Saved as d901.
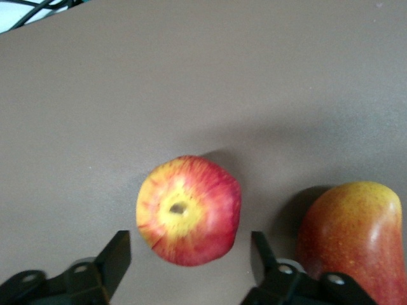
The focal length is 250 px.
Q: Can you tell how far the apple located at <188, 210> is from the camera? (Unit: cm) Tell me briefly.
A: 14.6 centimetres or so.
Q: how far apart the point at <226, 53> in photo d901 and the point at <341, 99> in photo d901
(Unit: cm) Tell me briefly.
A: Looks like 10.2 centimetres.
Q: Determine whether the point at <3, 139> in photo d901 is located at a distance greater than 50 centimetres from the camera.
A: No.
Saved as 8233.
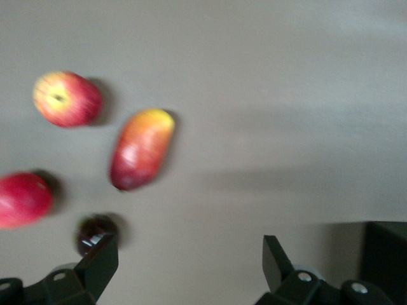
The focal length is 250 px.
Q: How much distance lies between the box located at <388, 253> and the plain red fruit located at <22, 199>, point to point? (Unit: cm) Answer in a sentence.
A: It's about 49.2 centimetres.
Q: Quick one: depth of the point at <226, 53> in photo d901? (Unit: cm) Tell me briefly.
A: Close to 20.9 centimetres.
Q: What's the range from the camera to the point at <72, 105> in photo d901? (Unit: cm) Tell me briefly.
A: Maybe 22.3 centimetres.
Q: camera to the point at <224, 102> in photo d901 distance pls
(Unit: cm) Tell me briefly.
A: 20.8 centimetres or so.
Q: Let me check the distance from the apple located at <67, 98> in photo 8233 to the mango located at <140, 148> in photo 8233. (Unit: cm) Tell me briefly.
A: Close to 10.5 centimetres.
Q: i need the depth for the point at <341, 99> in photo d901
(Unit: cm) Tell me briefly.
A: Looks like 19.8 centimetres.
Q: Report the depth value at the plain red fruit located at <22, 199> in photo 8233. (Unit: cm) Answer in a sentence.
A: The depth is 31.4 centimetres.
